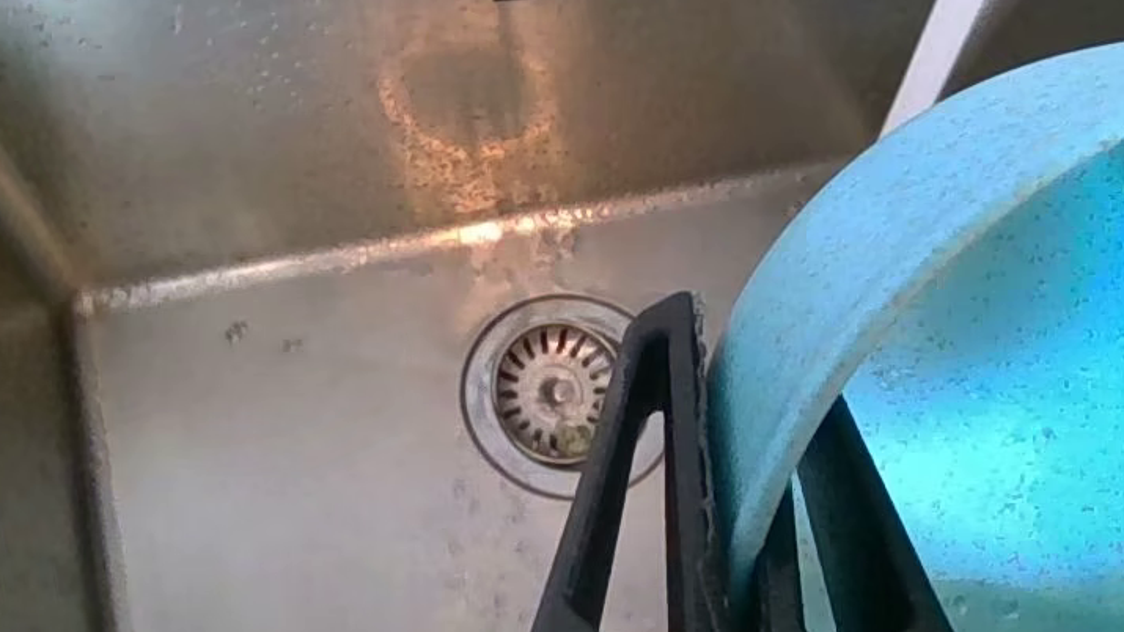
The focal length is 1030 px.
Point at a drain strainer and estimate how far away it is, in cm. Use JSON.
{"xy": [546, 351], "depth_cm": 51.3}
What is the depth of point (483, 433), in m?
0.496
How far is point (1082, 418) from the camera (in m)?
0.169
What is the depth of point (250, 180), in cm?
43.5
